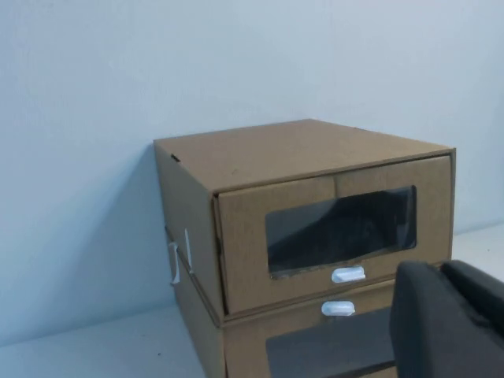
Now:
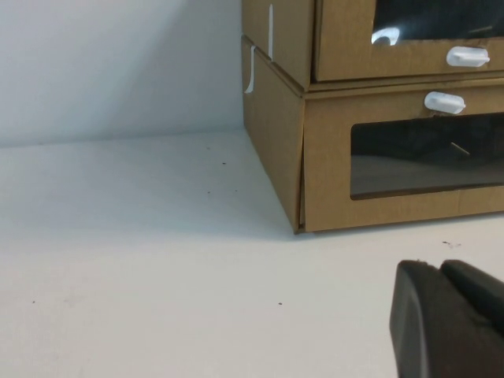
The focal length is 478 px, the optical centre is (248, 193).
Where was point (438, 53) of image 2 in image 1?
[324, 276]
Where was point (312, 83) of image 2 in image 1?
[226, 315]
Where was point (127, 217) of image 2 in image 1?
out of view
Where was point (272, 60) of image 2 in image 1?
[192, 271]
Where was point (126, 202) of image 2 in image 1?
out of view
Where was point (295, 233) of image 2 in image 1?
out of view
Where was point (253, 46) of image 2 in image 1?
[175, 244]
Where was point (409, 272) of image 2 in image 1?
on the gripper
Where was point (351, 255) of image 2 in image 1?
out of view
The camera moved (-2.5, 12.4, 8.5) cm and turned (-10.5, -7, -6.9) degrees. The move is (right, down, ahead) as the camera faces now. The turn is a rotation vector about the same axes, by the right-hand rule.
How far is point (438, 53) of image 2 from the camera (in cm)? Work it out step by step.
In image 1: (324, 276)
Lens distortion: small
Without the rotation = (324, 276) rotated by (10.5, 7, 6.9) degrees = (378, 201)
Shift in y = 201 − 53 = 148 px
Pixels from centre = 201 − 193 = 8 px
Depth = (focal length × move down − pixels from centre × move ahead) ÷ shift = (478 × 12.4 − 8 × 8.5) ÷ 148 = (5927.2 − 68) ÷ 148 = 5859.2 ÷ 148 = 39.6 cm
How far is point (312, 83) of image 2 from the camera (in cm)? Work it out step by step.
In image 1: (226, 315)
Lens distortion: small
Without the rotation = (226, 315) rotated by (10.5, 7, 6.9) degrees = (275, 225)
Shift in y = 225 − 83 = 142 px
Pixels from centre = 225 − 193 = 32 px
Depth = (focal length × move down − pixels from centre × move ahead) ÷ shift = (478 × 12.4 − 32 × 8.5) ÷ 142 = (5927.2 − 272) ÷ 142 = 5655.2 ÷ 142 = 39.8 cm
